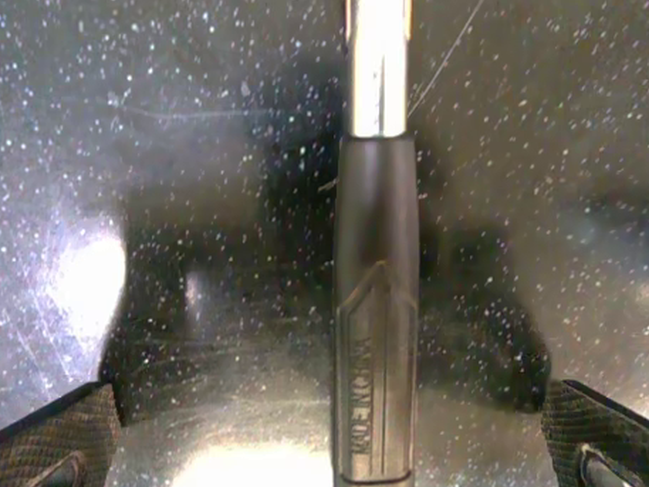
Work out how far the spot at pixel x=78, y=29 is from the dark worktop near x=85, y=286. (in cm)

Around 4.7 cm, point to point.

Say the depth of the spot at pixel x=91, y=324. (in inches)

Somewhere near 3.7 in.

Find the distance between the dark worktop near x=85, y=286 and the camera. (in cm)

I'd say 9.2 cm.

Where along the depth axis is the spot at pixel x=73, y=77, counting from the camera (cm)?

I'd estimate 8.3 cm.

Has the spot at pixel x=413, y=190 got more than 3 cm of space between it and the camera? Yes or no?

Yes.

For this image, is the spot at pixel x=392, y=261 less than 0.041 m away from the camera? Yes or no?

No.

